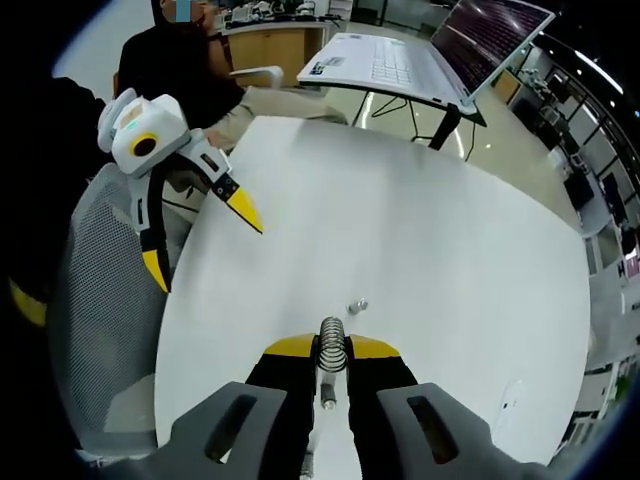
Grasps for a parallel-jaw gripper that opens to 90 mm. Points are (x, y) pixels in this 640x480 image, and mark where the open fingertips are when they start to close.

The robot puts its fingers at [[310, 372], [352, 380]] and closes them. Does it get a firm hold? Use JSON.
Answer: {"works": false, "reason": "misses"}

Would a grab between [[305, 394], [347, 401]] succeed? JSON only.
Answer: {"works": true}

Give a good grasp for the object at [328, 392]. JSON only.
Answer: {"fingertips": [[306, 408], [349, 381]]}

